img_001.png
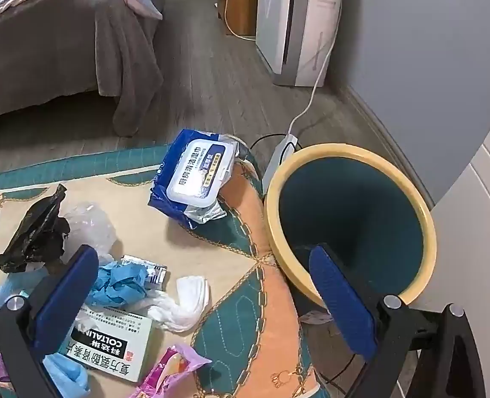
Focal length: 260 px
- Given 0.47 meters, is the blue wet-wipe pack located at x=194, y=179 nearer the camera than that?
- yes
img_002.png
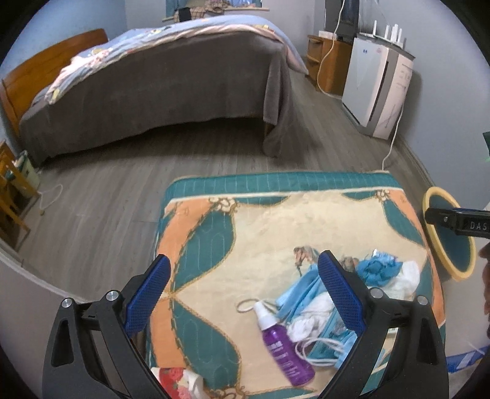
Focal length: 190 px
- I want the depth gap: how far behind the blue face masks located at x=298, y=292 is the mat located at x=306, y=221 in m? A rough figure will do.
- 0.09 meters behind.
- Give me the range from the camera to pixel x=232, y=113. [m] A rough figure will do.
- About 0.66 meters from the camera.
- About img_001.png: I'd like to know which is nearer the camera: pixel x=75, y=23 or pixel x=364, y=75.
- Pixel x=75, y=23, it seems.
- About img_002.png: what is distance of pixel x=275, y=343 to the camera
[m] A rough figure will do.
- Looks like 0.17 meters.
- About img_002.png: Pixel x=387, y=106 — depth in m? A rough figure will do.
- 0.72 meters from the camera.
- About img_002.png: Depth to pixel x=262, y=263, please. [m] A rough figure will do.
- About 0.26 meters from the camera.
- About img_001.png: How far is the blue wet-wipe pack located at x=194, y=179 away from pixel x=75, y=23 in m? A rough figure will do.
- The distance is about 0.60 meters.
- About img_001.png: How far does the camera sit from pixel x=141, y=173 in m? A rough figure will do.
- Maybe 0.35 meters.
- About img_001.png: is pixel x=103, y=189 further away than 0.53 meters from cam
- no
